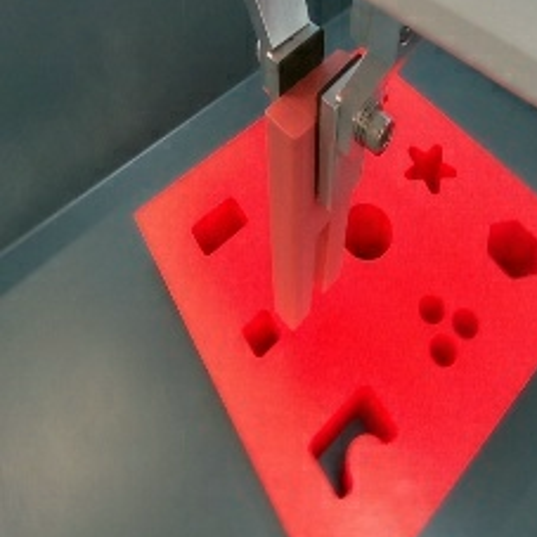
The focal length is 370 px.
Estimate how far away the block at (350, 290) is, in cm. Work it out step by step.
Real span: about 22.6 cm
Edges: (234, 423), (477, 145)
Span in pixels = sqrt((477 - 234)^2 + (423 - 145)^2) = 369 px
Depth = focal length * real span / span in pixels = 370 * 22.6 / 369 = 22.7 cm
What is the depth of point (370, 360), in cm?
21.1
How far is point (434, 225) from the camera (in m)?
0.248
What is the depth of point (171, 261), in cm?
24.7
